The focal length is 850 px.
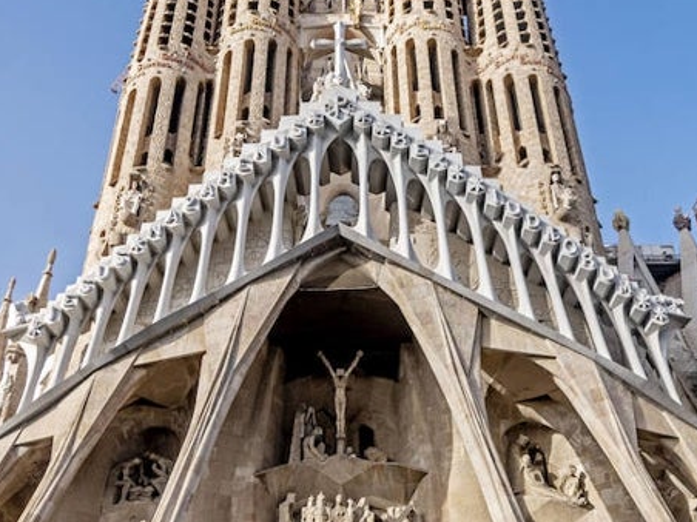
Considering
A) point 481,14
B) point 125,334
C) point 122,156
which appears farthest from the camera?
point 481,14

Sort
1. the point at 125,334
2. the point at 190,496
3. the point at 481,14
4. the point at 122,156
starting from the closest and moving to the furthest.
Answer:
the point at 190,496
the point at 125,334
the point at 122,156
the point at 481,14

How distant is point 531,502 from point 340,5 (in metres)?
27.8

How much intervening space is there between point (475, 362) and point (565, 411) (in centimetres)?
378

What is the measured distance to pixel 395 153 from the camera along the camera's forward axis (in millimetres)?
21878

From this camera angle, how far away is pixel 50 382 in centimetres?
1986

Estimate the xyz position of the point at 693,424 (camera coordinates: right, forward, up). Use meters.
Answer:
(7.48, 18.76, -3.59)

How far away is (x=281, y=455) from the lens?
21614mm

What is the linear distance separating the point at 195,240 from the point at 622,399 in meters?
10.9

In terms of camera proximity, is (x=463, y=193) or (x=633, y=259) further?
(x=633, y=259)

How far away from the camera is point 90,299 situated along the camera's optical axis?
2073 centimetres

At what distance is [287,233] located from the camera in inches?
850

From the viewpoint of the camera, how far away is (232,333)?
18.3m

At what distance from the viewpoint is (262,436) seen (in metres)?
21.0

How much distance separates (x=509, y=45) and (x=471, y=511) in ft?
63.1

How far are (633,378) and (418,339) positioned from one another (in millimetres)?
4812

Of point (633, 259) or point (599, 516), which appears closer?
point (599, 516)

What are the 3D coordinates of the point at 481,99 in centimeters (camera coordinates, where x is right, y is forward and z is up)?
(485, 3191, 592)

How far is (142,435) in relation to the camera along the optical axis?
852 inches

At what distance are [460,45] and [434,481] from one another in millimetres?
18018

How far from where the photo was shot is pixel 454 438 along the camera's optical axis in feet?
67.1

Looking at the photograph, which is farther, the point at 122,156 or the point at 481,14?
the point at 481,14

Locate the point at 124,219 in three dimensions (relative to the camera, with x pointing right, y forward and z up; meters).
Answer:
(-6.78, 25.27, 1.24)
